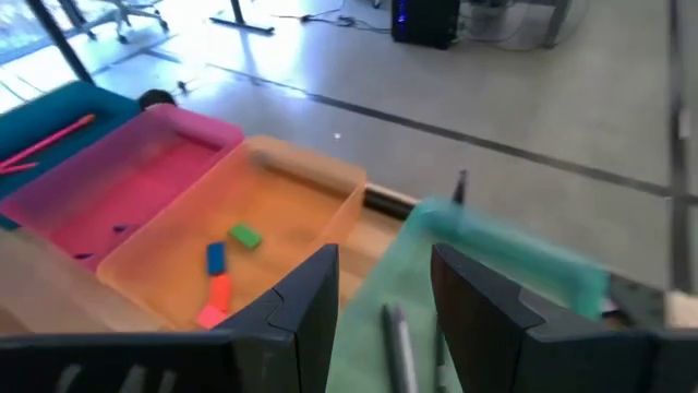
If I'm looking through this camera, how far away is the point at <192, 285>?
About 41.2 cm from the camera.

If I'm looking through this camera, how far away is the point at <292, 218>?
About 47.5 cm from the camera.

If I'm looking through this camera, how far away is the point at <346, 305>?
About 38.4 cm from the camera.

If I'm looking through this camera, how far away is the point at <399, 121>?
About 213.8 cm from the camera.

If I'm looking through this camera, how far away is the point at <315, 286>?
About 7.5 cm from the camera.

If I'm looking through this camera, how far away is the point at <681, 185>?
About 167.3 cm from the camera.

